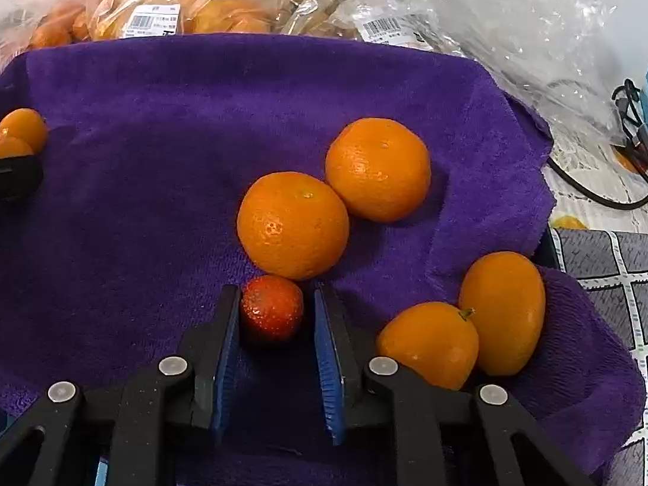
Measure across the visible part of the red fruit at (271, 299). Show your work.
Physical span: about 2.1 cm
Opposite edges: (271, 275), (271, 342)
Span in pixels = 342 - 275 = 67 px
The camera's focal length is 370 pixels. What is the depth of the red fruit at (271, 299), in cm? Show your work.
Distance = focal length * physical span / span in pixels = 370 * 2.1 / 67 = 11.6 cm
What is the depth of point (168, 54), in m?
0.205
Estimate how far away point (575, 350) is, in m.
0.078
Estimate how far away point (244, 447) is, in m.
0.095
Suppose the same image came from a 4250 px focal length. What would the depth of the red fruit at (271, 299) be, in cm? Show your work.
Distance = focal length * physical span / span in pixels = 4250 * 2.1 / 67 = 133.2 cm
